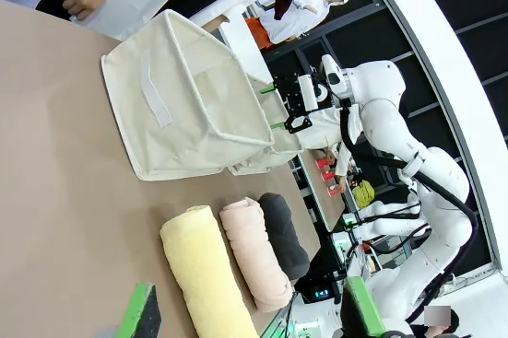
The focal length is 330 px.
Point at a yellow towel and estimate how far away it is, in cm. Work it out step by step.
Pixel: (210, 284)
Endpoints: (183, 296), (234, 278)
Apparent size = sqrt((234 - 183)**2 + (296 - 278)**2) = 54 px
True size ~ 7.3 cm
Depth = focal length * true size / apparent size = 330 * 7.3 / 54 = 44.6 cm
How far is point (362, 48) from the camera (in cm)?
425.0
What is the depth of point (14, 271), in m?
0.242
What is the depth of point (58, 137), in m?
0.345
